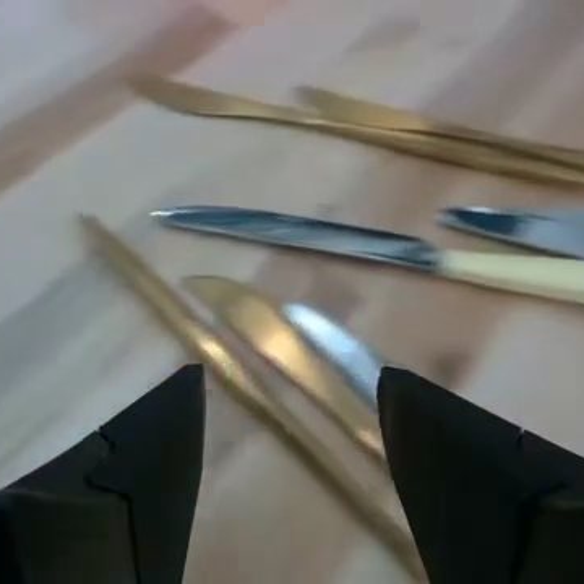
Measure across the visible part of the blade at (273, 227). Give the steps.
True span ≈ 10.6 cm
Edges: (162, 209), (437, 255)
Span in the image = √((437 - 162)² + (255 - 209)²) = 279 px
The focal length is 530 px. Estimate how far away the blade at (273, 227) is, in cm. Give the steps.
Distance = focal length × true span / span in the image = 530 × 10.6 / 279 = 20.1 cm
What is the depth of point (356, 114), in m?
0.233
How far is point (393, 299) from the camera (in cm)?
19.1
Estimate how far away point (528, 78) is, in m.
0.259
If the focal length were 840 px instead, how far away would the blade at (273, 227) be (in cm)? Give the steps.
Distance = focal length × true span / span in the image = 840 × 10.6 / 279 = 31.9 cm
